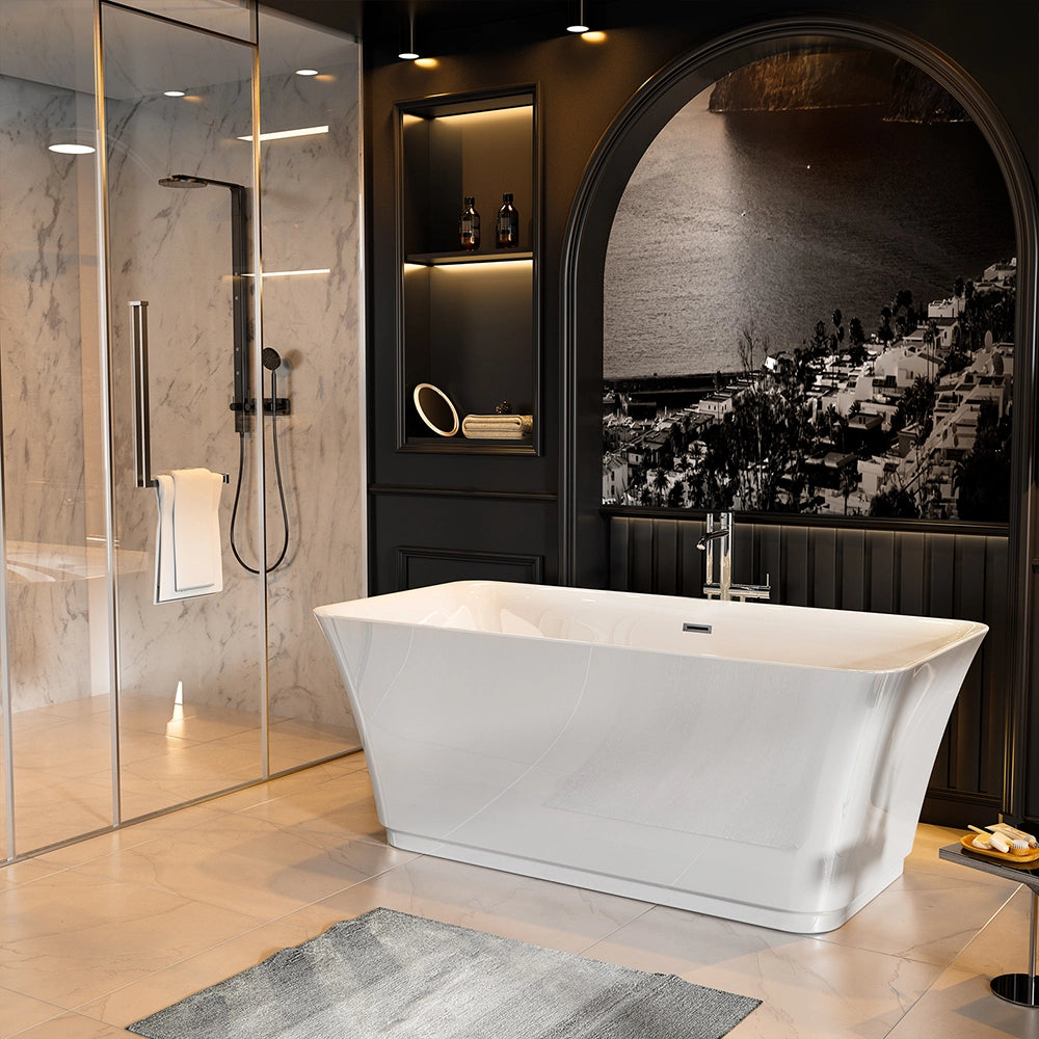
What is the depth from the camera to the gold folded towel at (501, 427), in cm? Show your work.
Opposite edges: (461, 427), (532, 427)
True span across the line of sight ≈ 26.1 cm
Span in pixels = 532 - 461 = 71 px
Focal length ≈ 1190 px
Depth = focal length × true span / span in pixels = 1190 × 26.1 / 71 = 437.5 cm
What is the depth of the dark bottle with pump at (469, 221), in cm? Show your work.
Opposite edges: (469, 196), (469, 251)
True span across the line of sight ≈ 20.5 cm
Span in pixels = 251 - 196 = 55 px
Depth = focal length × true span / span in pixels = 1190 × 20.5 / 55 = 443.5 cm
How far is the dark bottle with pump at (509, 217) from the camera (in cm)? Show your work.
Opposite edges: (507, 192), (507, 249)
True span across the line of sight ≈ 20.8 cm
Span in pixels = 249 - 192 = 57 px
Depth = focal length × true span / span in pixels = 1190 × 20.8 / 57 = 434.2 cm
